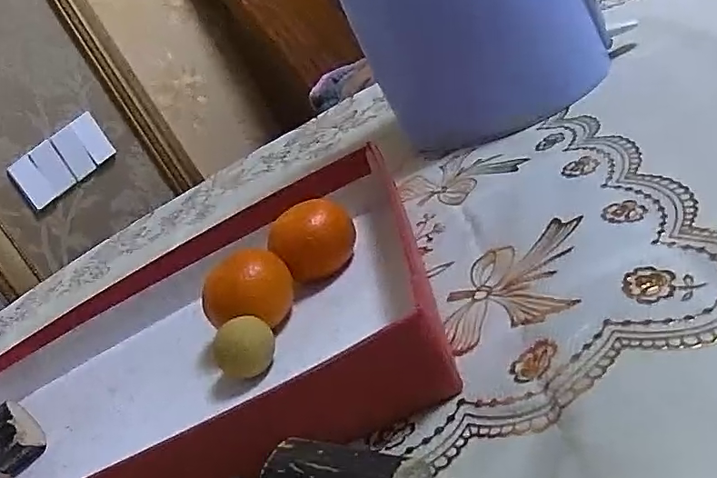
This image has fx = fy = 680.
### Suppose a camera move to centre the small yellow-green fruit at x=243, y=349 is too large. Which side of centre will the small yellow-green fruit at x=243, y=349 end up on, left or right?
A. right
B. left
A

### Because of the small yellow-green fruit at x=243, y=349, which side of the frame is the risky lane, left or right?
A. right
B. left
B

